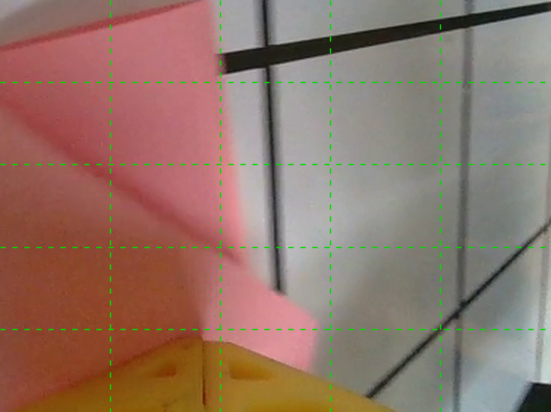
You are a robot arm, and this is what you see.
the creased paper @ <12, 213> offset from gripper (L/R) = left 1 in
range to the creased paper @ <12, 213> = 3 in
